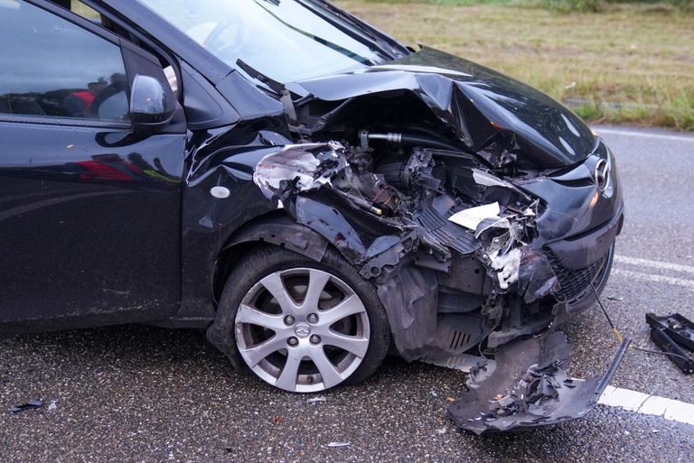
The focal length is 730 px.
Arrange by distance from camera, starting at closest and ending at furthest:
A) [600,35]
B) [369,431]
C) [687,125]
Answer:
[369,431]
[687,125]
[600,35]

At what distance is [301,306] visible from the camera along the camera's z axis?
307 centimetres

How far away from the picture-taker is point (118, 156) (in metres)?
2.97

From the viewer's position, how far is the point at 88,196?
2.98m

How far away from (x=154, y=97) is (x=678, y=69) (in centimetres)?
829

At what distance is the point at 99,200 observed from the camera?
2.99 meters

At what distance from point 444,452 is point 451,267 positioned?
73cm

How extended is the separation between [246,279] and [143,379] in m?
0.72

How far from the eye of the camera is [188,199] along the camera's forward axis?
299 centimetres

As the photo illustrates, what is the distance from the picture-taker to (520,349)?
310 cm

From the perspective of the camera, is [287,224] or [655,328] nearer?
[287,224]

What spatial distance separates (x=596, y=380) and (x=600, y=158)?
120 cm

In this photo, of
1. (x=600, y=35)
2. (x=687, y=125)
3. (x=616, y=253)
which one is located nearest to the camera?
(x=616, y=253)

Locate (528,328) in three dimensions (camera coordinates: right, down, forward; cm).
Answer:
(76, 41, 309)

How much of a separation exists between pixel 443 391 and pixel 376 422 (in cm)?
38

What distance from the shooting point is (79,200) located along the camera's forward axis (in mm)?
2984

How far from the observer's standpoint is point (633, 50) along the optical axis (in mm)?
10812

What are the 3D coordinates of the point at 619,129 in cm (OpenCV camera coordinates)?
(283, -106, 762)

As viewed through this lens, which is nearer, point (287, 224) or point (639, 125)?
point (287, 224)

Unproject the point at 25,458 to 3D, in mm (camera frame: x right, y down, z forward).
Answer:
(-1231, 869, 2812)

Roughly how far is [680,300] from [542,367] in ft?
5.03

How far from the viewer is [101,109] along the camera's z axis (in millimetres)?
3027

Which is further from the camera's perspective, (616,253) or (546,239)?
(616,253)
